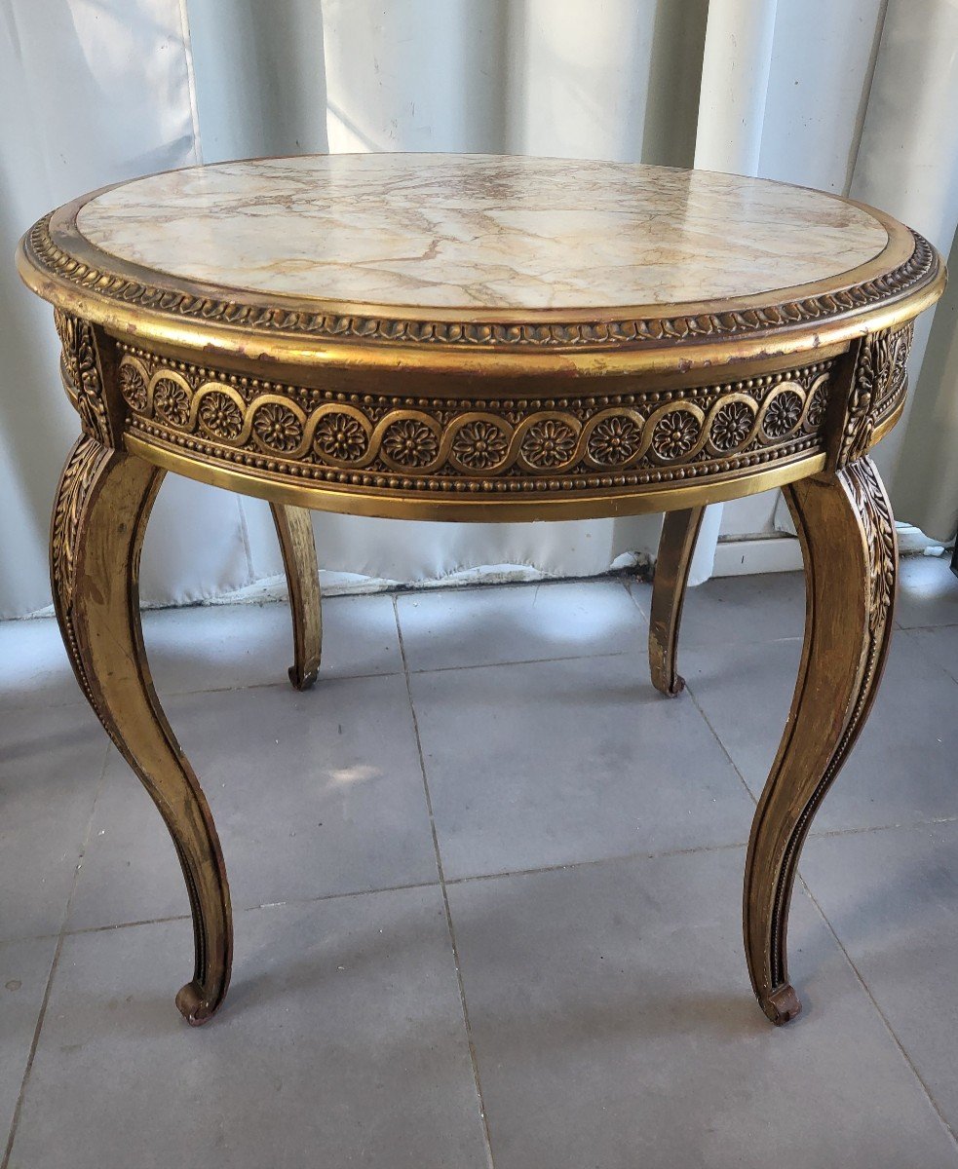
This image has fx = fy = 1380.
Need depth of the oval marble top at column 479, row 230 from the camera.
Maybe 115.8 centimetres.
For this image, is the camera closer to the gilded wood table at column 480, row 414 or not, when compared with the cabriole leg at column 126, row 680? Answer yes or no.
yes
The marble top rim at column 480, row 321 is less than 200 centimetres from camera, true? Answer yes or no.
yes
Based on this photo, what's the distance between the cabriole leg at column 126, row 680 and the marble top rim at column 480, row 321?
Looks like 46.6 centimetres.
